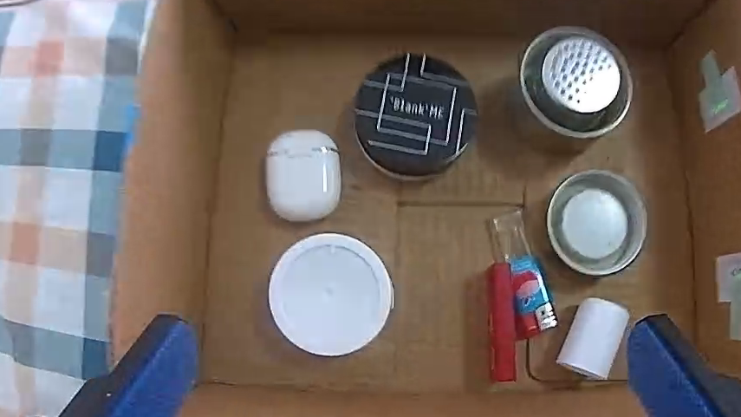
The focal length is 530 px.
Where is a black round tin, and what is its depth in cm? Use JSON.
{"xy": [417, 114], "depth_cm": 31.3}
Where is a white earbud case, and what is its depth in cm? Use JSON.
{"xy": [304, 175], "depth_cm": 30.6}
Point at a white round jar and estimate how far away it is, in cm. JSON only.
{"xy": [330, 295], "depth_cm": 27.3}
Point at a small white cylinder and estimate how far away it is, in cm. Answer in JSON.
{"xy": [593, 335], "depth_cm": 27.7}
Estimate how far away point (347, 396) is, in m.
0.284
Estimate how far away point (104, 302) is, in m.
0.303
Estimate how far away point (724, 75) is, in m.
0.289
